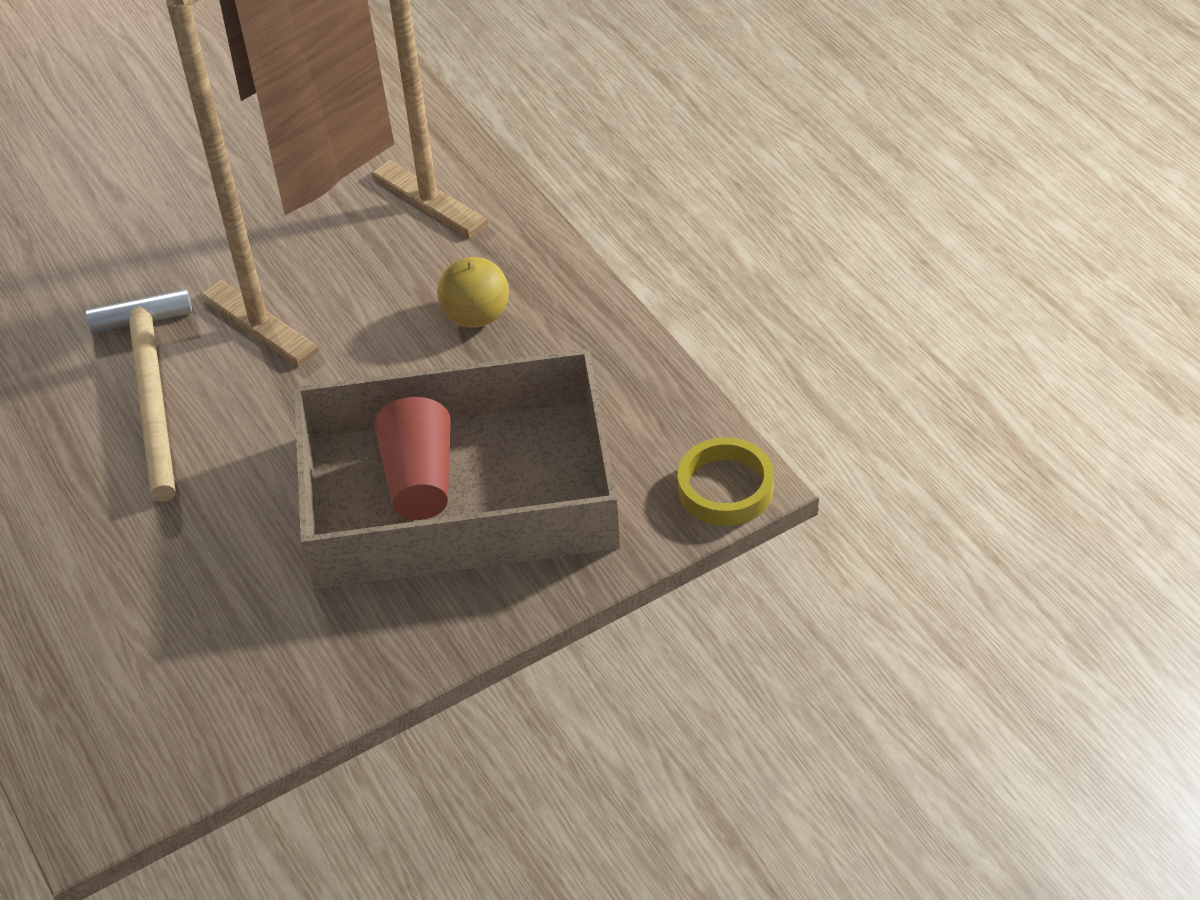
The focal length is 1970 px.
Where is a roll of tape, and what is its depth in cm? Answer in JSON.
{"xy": [725, 510], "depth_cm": 191.2}
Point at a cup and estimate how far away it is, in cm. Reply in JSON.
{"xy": [415, 455], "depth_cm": 191.3}
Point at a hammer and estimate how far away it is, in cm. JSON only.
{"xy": [147, 375], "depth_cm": 206.5}
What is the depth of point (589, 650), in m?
2.64
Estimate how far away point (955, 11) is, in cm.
350.2
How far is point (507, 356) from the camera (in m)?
2.09
